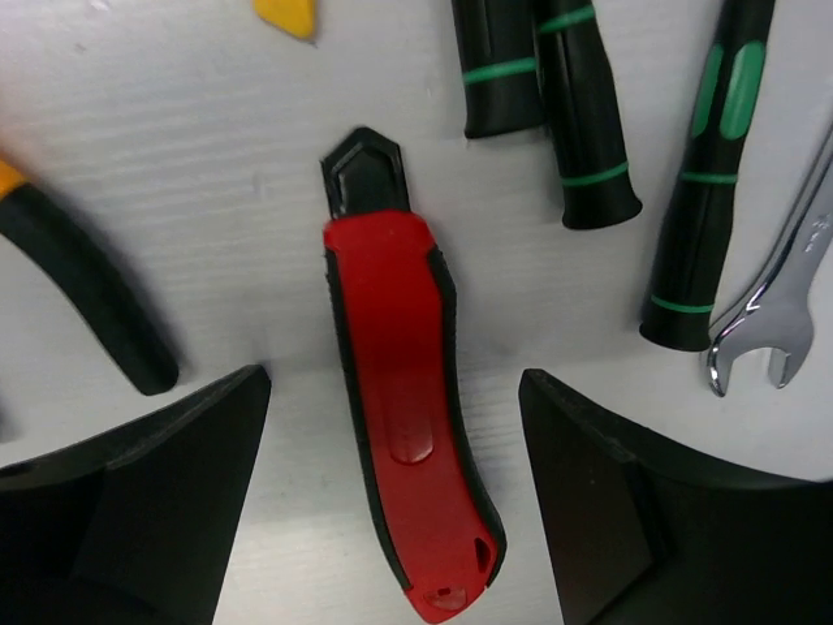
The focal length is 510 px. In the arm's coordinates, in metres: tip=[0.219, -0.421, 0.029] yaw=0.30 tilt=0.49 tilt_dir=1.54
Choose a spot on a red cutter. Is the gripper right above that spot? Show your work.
Red cutter: at (405, 417)
Where the gripper would land: (392, 378)
Offset right in the image ~ 0.001 m
Offset up in the image ~ -0.003 m
Image right, in the arm's axes = (cos(yaw), sin(yaw)) = (cos(0.30), sin(0.30)) = (0.955, 0.296)
Image up, in the arm's axes = (-sin(yaw), cos(yaw)) = (-0.296, 0.955)
Move = offset right * image right + offset up * image up = 0.001 * (0.955, 0.296) + (-0.003) * (-0.296, 0.955) = (0.002, -0.003) m
Target = tip + move = (0.219, -0.421) + (0.002, -0.003) = (0.221, -0.424) m
Distance to move = sqrt(0.002**2 + (-0.003)**2) = 0.004 m
Lined up (within 0.02 m)? 0.004 < 0.02, so yes
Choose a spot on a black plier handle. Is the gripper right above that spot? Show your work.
Black plier handle: at (78, 293)
Where the gripper would land: (392, 378)
Offset right in the image ~ -0.076 m
Offset up in the image ~ 0.033 m
Image right, in the arm's axes = (cos(yaw), sin(yaw)) = (cos(0.30), sin(0.30)) = (0.955, 0.296)
Image up, in the arm's axes = (-sin(yaw), cos(yaw)) = (-0.296, 0.955)
Move = offset right * image right + offset up * image up = -0.076 * (0.955, 0.296) + 0.033 * (-0.296, 0.955) = (-0.082, 0.009) m
Target = tip + move = (0.219, -0.421) + (-0.082, 0.009) = (0.137, -0.412) m
Distance to move = sqrt((-0.082)**2 + 0.009**2) = 0.082 m
Lined up (within 0.02 m)? 0.082 >= 0.02, so no
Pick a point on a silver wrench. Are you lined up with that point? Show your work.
Silver wrench: at (781, 306)
Where the gripper would land: (392, 378)
Offset right in the image ~ 0.119 m
Offset up in the image ~ 0.018 m
Image right, in the arm's axes = (cos(yaw), sin(yaw)) = (cos(0.30), sin(0.30)) = (0.955, 0.296)
Image up, in the arm's axes = (-sin(yaw), cos(yaw)) = (-0.296, 0.955)
Move = offset right * image right + offset up * image up = 0.119 * (0.955, 0.296) + 0.018 * (-0.296, 0.955) = (0.108, 0.052) m
Target = tip + move = (0.219, -0.421) + (0.108, 0.052) = (0.327, -0.369) m
Distance to move = sqrt(0.108**2 + 0.052**2) = 0.120 m
Lined up (within 0.02 m)? 0.120 >= 0.02, so no
